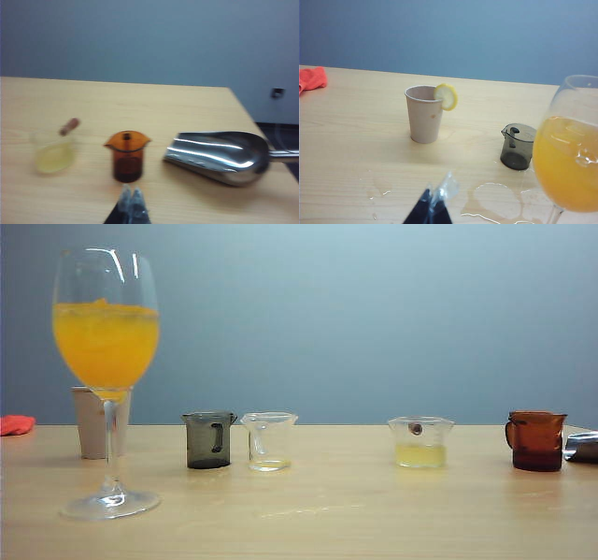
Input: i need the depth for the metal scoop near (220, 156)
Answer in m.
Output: 0.362
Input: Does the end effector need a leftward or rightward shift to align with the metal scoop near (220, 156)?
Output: right
